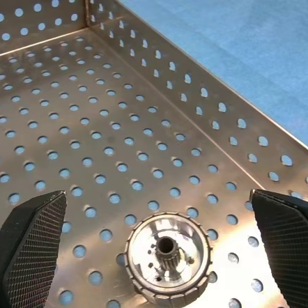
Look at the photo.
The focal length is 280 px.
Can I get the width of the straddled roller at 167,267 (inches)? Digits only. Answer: 1.7
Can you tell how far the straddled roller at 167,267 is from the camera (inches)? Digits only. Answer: 5.4
